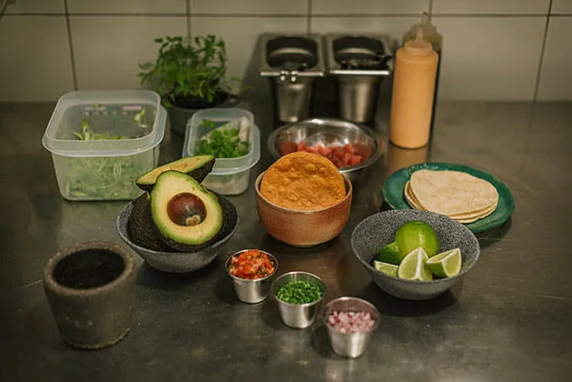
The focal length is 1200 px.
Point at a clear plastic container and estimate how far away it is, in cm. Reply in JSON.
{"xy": [104, 142], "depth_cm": 168.4}
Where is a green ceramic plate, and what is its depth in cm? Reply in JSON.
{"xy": [475, 226], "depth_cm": 164.6}
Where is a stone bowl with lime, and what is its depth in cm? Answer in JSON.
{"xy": [414, 252], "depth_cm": 152.4}
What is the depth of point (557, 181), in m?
1.81
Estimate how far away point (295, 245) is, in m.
1.63
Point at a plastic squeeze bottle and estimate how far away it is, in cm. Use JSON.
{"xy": [413, 94], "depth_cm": 183.9}
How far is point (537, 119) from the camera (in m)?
2.00
